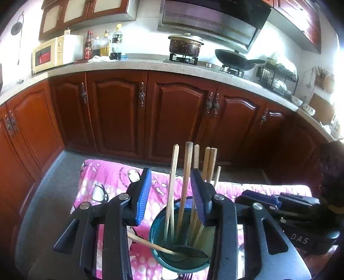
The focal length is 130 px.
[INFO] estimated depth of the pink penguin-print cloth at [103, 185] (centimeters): 29.1
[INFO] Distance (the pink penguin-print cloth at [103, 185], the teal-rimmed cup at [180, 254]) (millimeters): 241
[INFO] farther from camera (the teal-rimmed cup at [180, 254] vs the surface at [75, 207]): surface at [75, 207]
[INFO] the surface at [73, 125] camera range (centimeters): 83.7
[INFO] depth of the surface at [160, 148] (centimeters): 96.7
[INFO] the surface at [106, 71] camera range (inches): 24.6
